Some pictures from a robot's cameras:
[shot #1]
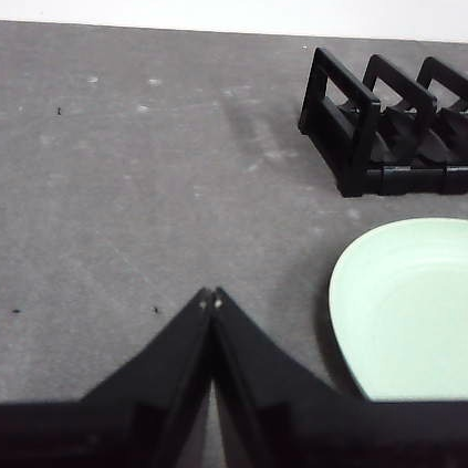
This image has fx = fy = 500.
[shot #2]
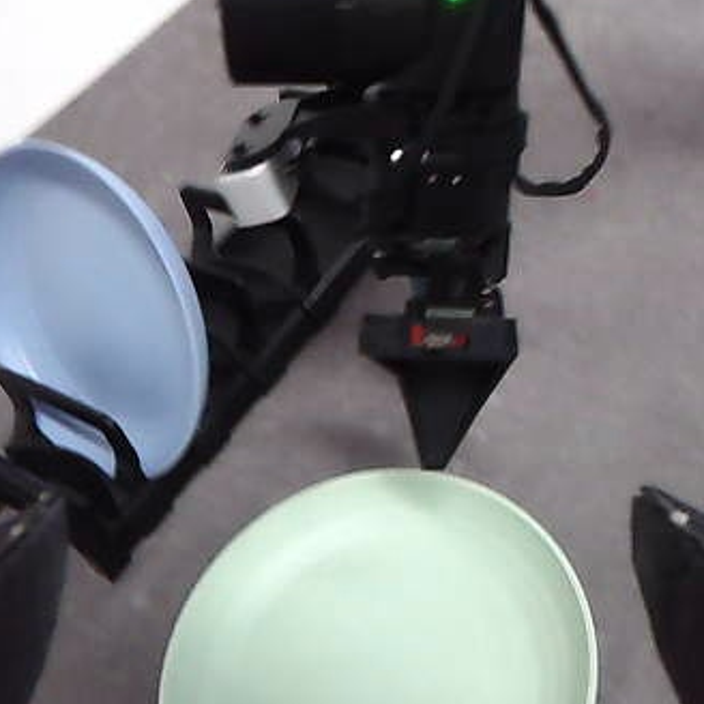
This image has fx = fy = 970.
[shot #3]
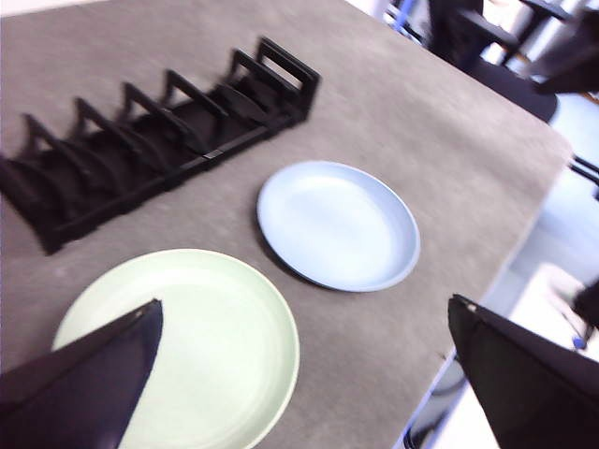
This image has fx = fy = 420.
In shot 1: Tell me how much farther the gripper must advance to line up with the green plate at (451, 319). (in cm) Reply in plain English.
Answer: The forward distance from the fingertips along the gripper's axis to the green plate at (451, 319) is 14.2 centimetres.
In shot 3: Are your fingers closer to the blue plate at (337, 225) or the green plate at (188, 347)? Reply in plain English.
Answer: Of the blue plate at (337, 225) and the green plate at (188, 347), the one closer to the gripper's fingertips is the green plate.
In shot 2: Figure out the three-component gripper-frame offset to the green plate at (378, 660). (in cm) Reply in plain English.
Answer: The three-part move needed to put the fingertips on the green plate at (378, 660) is 1.2 centimetres right, 24.0 centimetres down and 27.5 centimetres forward.
